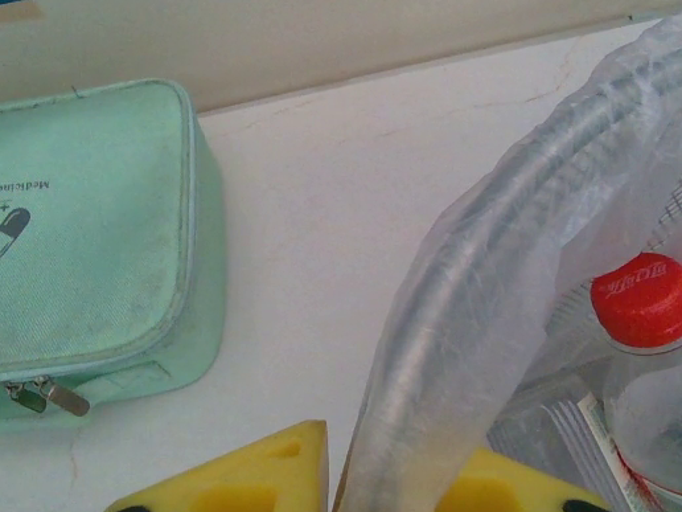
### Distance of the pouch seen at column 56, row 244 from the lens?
13.2 inches

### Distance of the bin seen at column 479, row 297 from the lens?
3.2 inches

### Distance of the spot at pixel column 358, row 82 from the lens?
19.8 inches

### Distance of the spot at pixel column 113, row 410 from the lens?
14.4 inches

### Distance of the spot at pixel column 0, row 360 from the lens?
11.7 inches

